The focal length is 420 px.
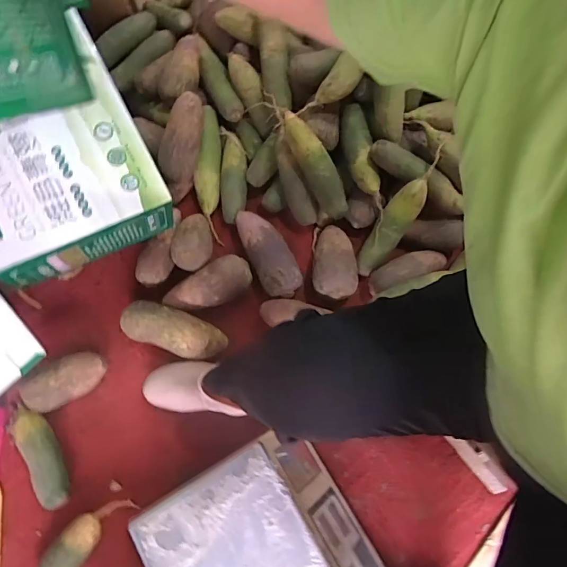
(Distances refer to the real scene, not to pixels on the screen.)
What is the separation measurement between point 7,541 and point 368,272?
0.801 meters

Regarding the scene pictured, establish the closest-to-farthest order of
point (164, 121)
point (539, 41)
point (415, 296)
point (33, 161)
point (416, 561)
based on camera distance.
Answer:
point (539, 41), point (415, 296), point (33, 161), point (416, 561), point (164, 121)

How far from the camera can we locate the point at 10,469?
2.462 feet

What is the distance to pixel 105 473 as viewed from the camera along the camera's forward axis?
2.388 ft

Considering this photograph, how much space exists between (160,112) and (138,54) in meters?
0.130

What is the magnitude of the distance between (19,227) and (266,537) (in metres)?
0.581

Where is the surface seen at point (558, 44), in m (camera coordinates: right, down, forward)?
(0.134, -0.117, 0.203)

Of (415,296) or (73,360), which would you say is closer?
(415,296)

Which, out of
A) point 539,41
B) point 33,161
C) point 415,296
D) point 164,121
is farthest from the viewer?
point 164,121

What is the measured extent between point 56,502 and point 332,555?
1.493 feet

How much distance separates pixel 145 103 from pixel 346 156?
1.434 ft

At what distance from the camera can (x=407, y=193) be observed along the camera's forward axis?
0.747m

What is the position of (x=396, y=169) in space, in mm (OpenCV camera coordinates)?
(211, -212, 777)

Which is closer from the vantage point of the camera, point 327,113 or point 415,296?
point 415,296

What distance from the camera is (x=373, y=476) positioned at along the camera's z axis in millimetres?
742

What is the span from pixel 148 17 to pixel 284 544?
1.020 metres

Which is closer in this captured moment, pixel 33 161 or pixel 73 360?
pixel 33 161

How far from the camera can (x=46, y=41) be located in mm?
381

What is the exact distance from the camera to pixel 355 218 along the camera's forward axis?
832 mm

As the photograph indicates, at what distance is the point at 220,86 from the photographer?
0.850 metres

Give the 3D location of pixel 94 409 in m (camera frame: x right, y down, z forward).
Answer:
(-0.337, 0.225, 0.743)

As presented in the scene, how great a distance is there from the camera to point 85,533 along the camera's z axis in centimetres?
67.4

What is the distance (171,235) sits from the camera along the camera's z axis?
79.9cm
